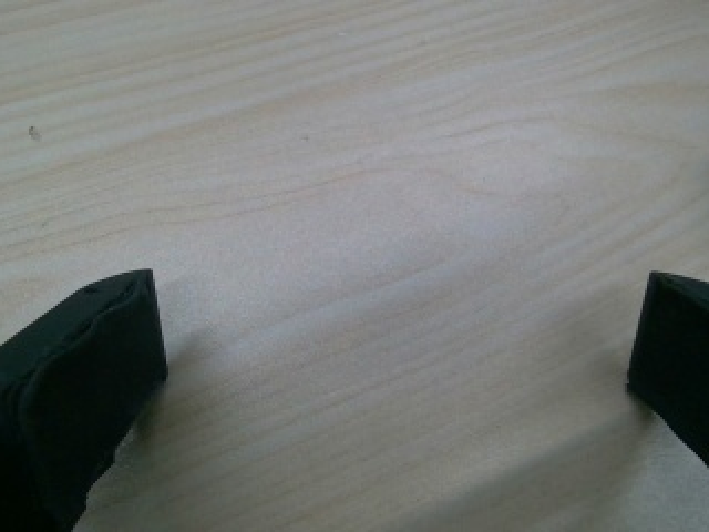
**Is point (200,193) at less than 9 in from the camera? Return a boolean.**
true

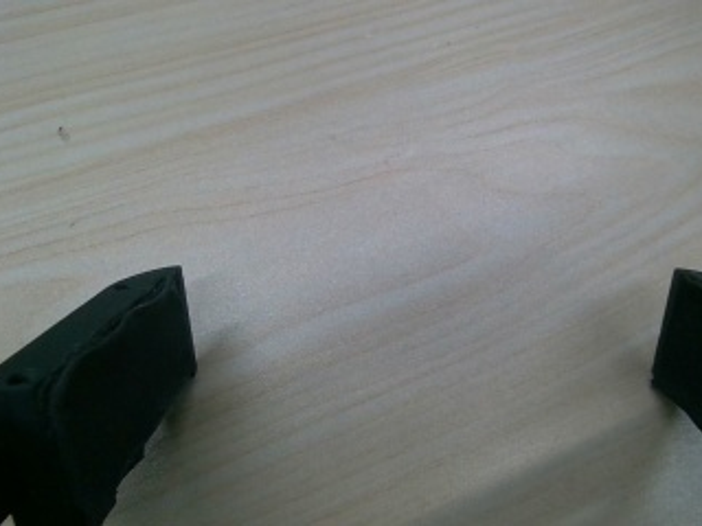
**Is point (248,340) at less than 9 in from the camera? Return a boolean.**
true

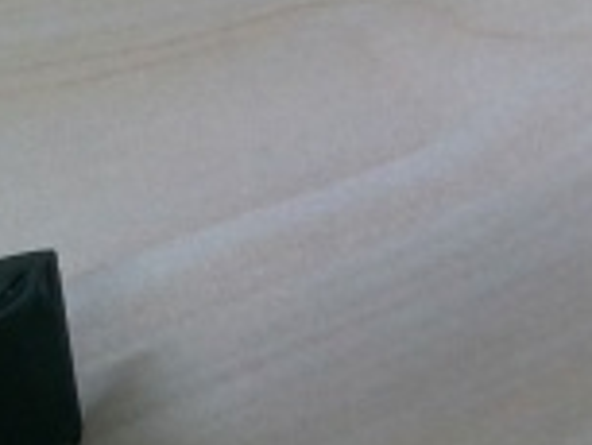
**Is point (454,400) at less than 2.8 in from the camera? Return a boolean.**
false

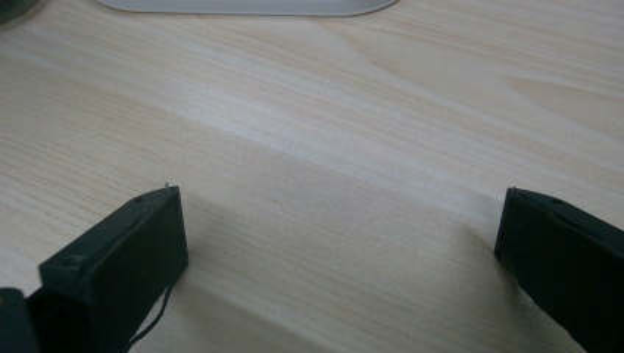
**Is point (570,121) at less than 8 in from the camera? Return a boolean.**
true

